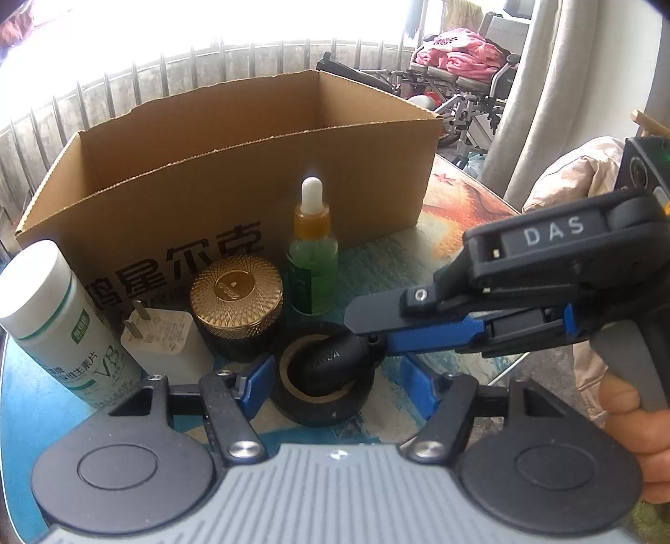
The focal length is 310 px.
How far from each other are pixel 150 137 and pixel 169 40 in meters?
1.37

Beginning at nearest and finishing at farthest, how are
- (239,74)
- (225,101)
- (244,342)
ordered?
(244,342)
(225,101)
(239,74)

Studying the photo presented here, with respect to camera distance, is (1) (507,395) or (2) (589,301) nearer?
(1) (507,395)

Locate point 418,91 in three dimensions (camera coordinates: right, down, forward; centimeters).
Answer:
(42.0, -99.9, 136.2)

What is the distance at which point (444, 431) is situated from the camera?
0.07 metres

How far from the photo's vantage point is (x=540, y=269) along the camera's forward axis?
85 mm

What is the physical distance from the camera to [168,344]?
146 mm

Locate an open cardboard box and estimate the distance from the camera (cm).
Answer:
[234,167], 16.0 cm

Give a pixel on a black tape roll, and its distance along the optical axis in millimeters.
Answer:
(322, 401), 165 millimeters

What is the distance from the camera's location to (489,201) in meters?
0.36

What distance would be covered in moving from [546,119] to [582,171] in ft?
2.17

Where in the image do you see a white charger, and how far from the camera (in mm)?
(167, 343), 146 mm

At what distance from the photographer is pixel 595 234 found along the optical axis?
72 mm

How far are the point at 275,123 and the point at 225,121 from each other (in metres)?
0.07

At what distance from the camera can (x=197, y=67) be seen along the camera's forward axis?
117.2 centimetres

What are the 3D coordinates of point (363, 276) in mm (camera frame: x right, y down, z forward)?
(21, -5, 258)

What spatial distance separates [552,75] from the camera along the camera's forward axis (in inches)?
26.43

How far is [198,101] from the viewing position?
0.952 ft

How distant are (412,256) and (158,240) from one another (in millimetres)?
210

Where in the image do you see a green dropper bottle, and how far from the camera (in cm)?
[311, 255], 18.4 cm

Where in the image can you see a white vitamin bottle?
(62,322)

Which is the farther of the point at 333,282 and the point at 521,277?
the point at 333,282

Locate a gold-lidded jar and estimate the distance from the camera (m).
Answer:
(236, 293), 0.178 m
